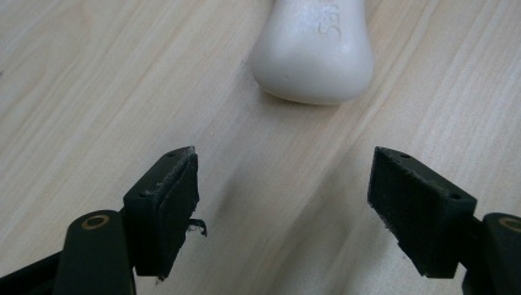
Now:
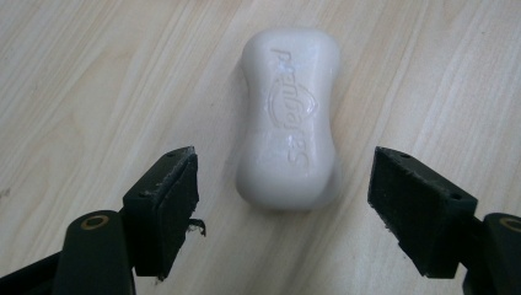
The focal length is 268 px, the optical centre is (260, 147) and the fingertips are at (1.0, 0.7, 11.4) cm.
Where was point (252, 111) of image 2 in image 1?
out of view
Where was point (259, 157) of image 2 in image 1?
[285, 26]
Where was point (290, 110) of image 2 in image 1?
out of view
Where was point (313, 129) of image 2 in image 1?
[349, 7]
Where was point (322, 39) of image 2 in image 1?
out of view
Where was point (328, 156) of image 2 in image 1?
[362, 36]
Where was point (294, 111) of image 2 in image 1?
out of view
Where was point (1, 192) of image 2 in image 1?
out of view
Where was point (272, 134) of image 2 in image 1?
[301, 4]
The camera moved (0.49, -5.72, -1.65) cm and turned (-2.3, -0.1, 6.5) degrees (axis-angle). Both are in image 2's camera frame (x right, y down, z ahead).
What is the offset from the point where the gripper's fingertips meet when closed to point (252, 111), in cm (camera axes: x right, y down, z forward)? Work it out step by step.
In image 1: out of view, so can't triangulate
Depth by eye ~ 12.7 cm
Right of the camera = (x - centre x) * depth / focal length = (252 - 260) * 12.7 / 268 = -0.4 cm
Down from the camera = (y - centre y) * depth / focal length = (111 - 147) * 12.7 / 268 = -1.7 cm
Offset = (right, down, depth) - fingertips = (-0.4, -1.7, 12.7) - (1.0, 0.7, 11.4) = (-1.4, -2.4, 1.3) cm
Between the fingers? no
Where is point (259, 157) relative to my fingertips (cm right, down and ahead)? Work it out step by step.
In image 1: (285, 26)
Lens distortion: small
Corrected for the turn = (285, 26) rotated by (2.3, 0.1, -6.5) degrees = (271, 11)
Parallax in y = 11 - 157 = -146 px
Pixels from centre = 11 - 147 = -136 px
Depth = (focal length * move down - pixels from centre * move ahead) / parallax = (268 * (-5.72) - (-136) * (-1.65)) / (-146) = (-1532.96 - 224.4) / (-146) = -1757.36 / (-146) = 12.0 cm
Right of the camera = (x - centre x) * depth / focal length = (259 - 260) * 12.0 / 268 = 0.0 cm
Down from the camera = (y - centre y) * depth / focal length = (157 - 147) * 12.0 / 268 = 0.4 cm
Offset = (right, down, depth) - fingertips = (0.0, 0.4, 12.0) - (1.0, 0.7, 11.4) = (-1.0, -0.3, 0.6) cm
Between the fingers? maybe
